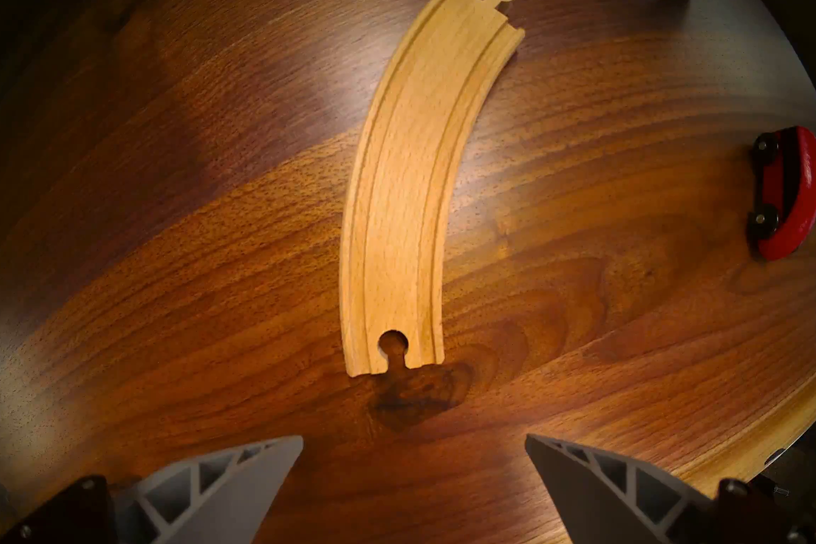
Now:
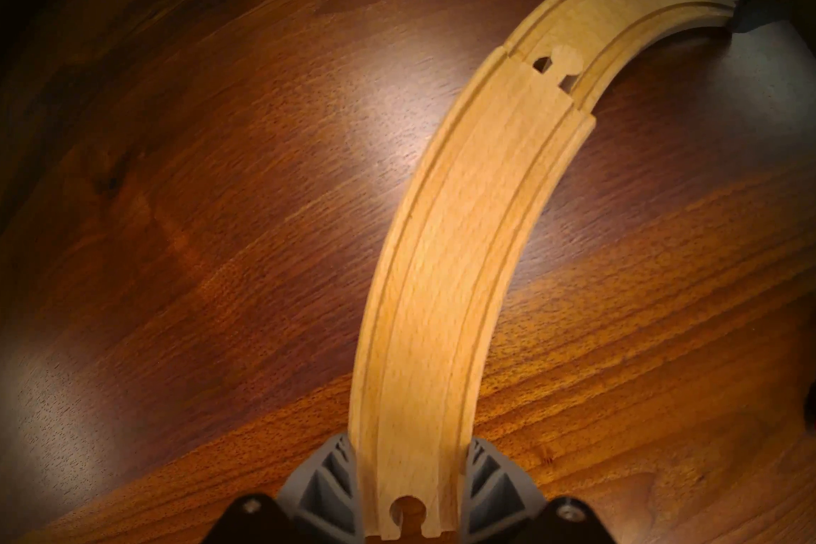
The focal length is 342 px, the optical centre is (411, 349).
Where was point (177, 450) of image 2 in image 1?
[139, 239]
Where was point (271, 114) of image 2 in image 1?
out of view
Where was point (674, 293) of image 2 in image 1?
[608, 99]
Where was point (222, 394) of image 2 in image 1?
[191, 174]
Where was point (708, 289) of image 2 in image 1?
[638, 102]
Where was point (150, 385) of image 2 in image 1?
[122, 177]
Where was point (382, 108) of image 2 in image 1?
out of view
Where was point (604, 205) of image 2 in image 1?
[544, 26]
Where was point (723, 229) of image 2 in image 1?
[647, 61]
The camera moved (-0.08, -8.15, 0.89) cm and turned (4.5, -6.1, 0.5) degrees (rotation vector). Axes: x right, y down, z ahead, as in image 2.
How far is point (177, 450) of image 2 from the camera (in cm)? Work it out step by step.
Same point in image 1: (139, 239)
Lens distortion: too large to triangulate
Estimated depth ≈ 14.1 cm
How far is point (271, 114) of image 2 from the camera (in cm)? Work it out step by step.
Same point in image 1: out of view, so can't triangulate
Estimated depth ≈ 12.4 cm
